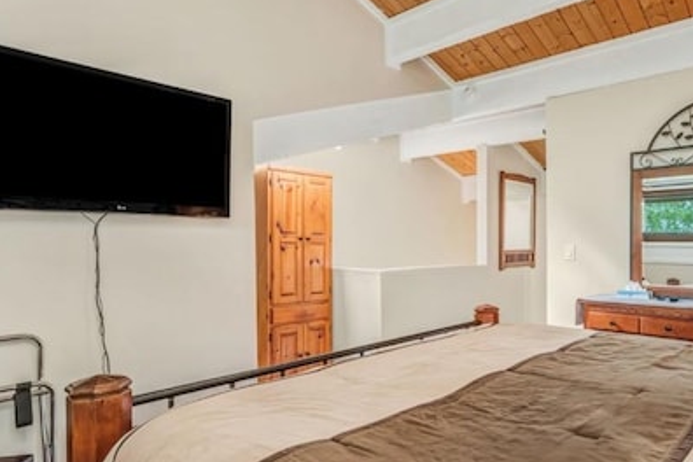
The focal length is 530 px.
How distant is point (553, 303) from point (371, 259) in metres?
2.48

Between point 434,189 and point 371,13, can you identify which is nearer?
point 371,13

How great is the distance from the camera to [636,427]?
1198 millimetres

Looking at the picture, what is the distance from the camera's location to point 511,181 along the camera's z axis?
5.93 meters

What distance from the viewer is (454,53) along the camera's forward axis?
4.42m

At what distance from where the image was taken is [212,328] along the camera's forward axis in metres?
3.22

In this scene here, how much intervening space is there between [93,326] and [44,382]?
12.3 inches

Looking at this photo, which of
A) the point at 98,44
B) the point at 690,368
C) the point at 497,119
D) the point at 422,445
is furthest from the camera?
the point at 497,119

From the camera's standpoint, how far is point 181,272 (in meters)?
3.11

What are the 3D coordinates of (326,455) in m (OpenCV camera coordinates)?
(-0.04, 0.49, 1.15)

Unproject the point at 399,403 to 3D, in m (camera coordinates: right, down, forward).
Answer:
(0.16, 0.49, 1.49)

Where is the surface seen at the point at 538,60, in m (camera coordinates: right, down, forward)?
(1.59, -1.40, 4.19)

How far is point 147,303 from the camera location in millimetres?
2986

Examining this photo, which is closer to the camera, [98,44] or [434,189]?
[98,44]

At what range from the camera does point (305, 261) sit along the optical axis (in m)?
5.34

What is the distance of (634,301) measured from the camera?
3.18 metres

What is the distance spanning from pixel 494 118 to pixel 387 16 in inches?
65.3

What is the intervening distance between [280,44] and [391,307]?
2422mm

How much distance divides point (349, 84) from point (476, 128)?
6.52ft

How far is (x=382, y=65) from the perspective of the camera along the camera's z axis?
423 centimetres

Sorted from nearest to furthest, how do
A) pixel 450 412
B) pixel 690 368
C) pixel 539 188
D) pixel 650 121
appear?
pixel 450 412 < pixel 690 368 < pixel 650 121 < pixel 539 188

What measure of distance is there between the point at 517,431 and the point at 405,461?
1.06ft

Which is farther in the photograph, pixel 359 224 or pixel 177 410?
pixel 359 224
